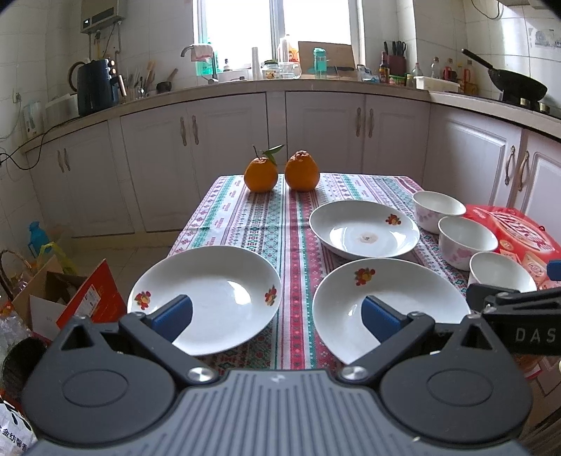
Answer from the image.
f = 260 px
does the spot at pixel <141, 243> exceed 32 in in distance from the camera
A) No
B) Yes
B)
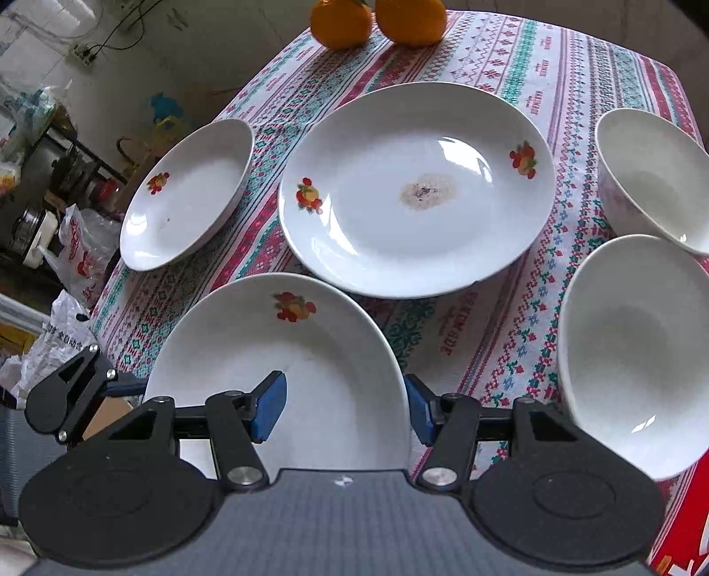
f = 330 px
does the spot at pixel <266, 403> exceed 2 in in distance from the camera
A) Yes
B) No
A)
